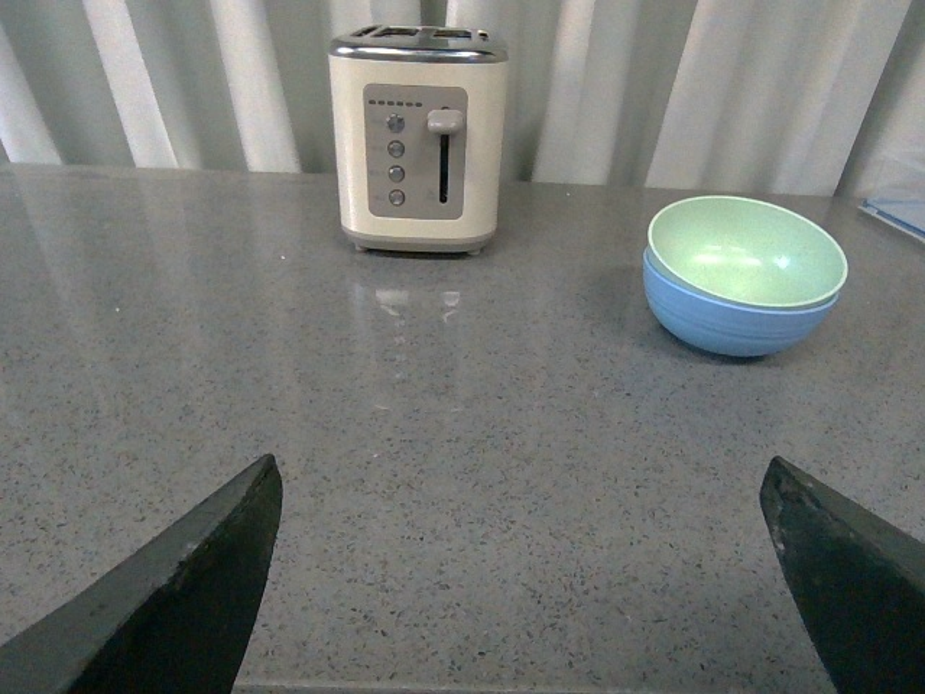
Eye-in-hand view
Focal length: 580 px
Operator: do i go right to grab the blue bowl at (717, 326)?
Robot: Yes
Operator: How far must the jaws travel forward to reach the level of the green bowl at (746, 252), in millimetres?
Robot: ~361 millimetres
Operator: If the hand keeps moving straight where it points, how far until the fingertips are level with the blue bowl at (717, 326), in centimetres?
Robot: ~26.4 centimetres
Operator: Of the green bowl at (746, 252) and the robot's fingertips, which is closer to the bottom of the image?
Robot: The robot's fingertips
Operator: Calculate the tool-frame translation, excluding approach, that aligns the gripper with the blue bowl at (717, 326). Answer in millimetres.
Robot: Right 162 millimetres and down 105 millimetres
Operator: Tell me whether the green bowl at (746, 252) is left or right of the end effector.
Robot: Right
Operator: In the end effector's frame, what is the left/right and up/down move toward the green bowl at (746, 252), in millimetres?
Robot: Right 219 millimetres and down 89 millimetres
